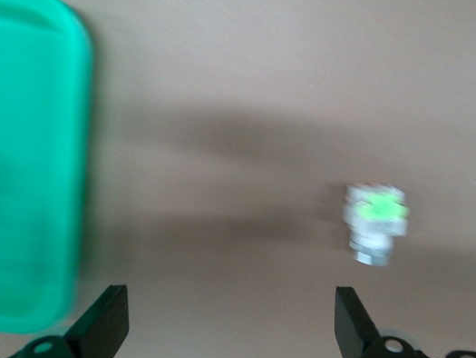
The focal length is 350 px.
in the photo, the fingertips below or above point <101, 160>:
below
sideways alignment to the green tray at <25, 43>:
6.2 inches to the left
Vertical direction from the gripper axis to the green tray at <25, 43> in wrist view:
up
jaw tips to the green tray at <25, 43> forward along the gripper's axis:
4.1 inches
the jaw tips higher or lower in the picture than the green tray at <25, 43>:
lower
